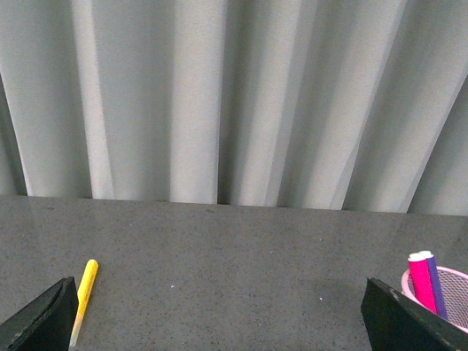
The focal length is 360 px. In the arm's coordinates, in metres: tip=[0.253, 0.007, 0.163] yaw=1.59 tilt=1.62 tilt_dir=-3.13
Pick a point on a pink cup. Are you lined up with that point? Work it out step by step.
Pink cup: at (447, 296)
Spot straight below the gripper: below the image
Gap right in the image ≈ 0.280 m
Gap up in the image ≈ 0.215 m
Image right, in the arm's axes = (cos(yaw), sin(yaw)) = (cos(1.59), sin(1.59)) = (-0.019, 1.000)
Image up, in the arm's axes = (-sin(yaw), cos(yaw)) = (-1.000, -0.019)
Move = gap right × image right + gap up × image up = 0.280 × (-0.019, 1.000) + 0.215 × (-1.000, -0.019) = (-0.220, 0.276) m
Goal = tip + move = (0.253, 0.007) + (-0.220, 0.276) = (0.033, 0.283) m
Distance to move = √((-0.220)² + 0.276²) = 0.353 m
Lined up (within 0.02 m)? 0.353 ≥ 0.02, so no
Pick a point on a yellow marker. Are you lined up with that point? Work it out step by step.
Yellow marker: at (85, 285)
Spot straight below the gripper: below the image
Gap right in the image ≈ -0.127 m
Gap up in the image ≈ 0.277 m
Image right, in the arm's axes = (cos(yaw), sin(yaw)) = (cos(1.59), sin(1.59)) = (-0.019, 1.000)
Image up, in the arm's axes = (-sin(yaw), cos(yaw)) = (-1.000, -0.019)
Move = gap right × image right + gap up × image up = -0.127 × (-0.019, 1.000) + 0.277 × (-1.000, -0.019) = (-0.275, -0.132) m
Goal = tip + move = (0.253, 0.007) + (-0.275, -0.132) = (-0.022, -0.125) m
Distance to move = √((-0.275)² + (-0.132)²) = 0.305 m
Lined up (within 0.02 m)? 0.305 ≥ 0.02, so no
